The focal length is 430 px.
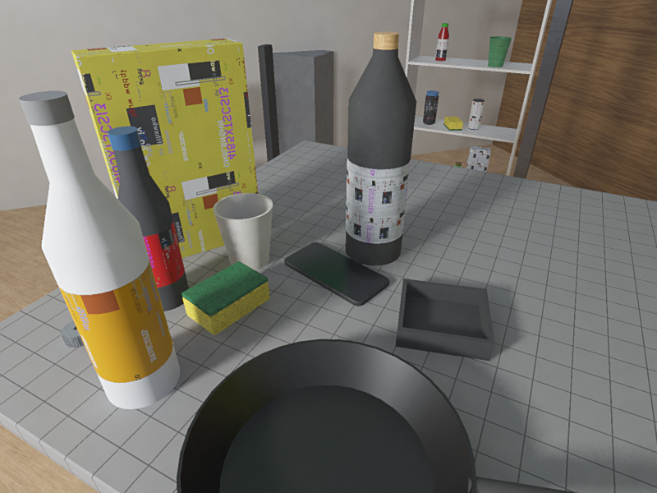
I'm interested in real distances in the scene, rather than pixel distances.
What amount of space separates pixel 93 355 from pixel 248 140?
0.36 meters

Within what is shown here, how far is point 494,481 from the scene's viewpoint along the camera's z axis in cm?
32.8

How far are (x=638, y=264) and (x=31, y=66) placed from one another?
2813mm

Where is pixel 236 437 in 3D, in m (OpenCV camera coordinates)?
(-0.088, 0.181, 0.406)

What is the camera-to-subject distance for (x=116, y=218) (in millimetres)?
351

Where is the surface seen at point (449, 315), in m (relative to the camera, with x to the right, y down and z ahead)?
(0.155, 0.089, 0.548)

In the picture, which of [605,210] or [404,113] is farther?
[605,210]

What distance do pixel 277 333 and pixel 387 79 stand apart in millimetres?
336

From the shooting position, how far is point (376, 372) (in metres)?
0.44

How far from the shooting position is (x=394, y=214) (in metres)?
0.61

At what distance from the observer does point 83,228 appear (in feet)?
1.10

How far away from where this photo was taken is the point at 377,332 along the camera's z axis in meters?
0.53

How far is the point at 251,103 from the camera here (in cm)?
276.0

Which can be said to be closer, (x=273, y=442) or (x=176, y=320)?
(x=273, y=442)

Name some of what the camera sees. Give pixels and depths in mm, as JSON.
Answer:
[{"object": "tray", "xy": [445, 317], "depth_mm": 545}, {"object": "cup", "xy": [246, 232], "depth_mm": 589}, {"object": "sponge", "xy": [226, 297], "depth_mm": 528}, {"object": "bottle", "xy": [101, 264], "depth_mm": 345}]

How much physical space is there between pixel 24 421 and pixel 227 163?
0.39 metres

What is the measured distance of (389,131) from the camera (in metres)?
0.53

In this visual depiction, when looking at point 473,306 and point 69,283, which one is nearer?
point 69,283
